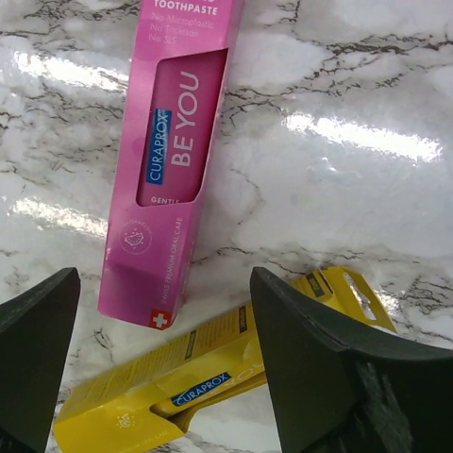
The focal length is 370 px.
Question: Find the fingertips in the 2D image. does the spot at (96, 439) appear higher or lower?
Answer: lower

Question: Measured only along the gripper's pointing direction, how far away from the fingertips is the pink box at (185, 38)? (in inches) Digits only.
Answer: 2.8

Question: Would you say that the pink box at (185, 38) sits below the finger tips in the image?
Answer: no

